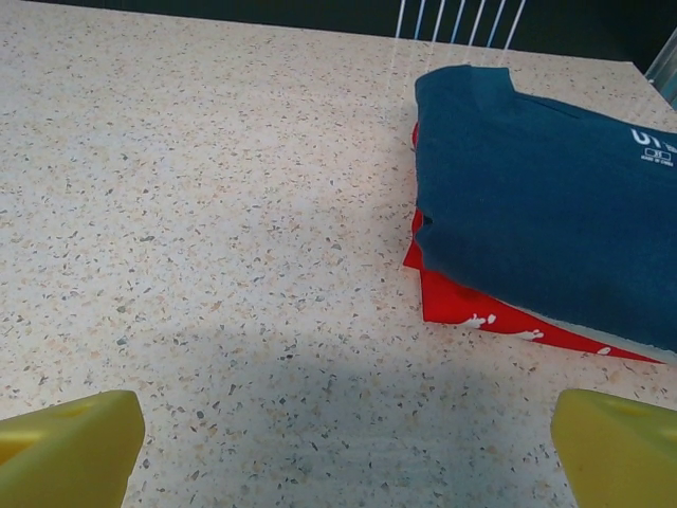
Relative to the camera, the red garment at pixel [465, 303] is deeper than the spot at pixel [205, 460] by three centimetres.
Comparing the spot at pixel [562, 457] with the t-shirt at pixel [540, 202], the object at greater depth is the t-shirt at pixel [540, 202].
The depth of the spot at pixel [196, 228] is twenty-three centimetres.
